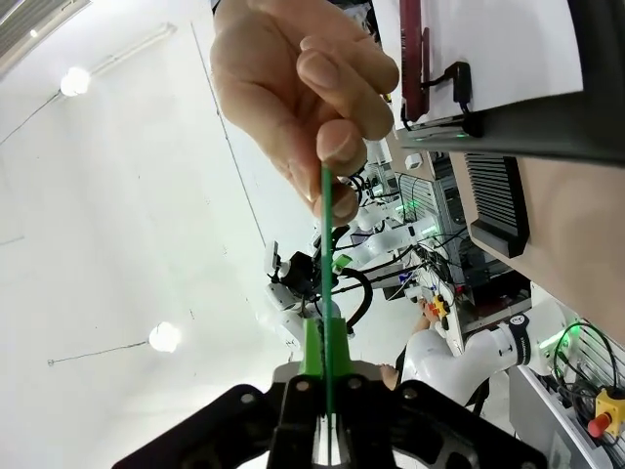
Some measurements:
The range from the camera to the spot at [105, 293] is 3.90 m.
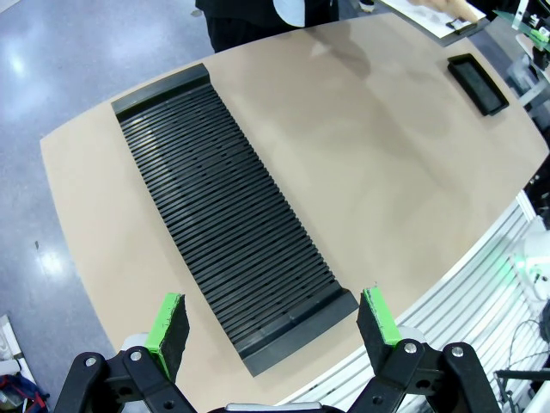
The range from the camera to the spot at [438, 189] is 0.56 m.
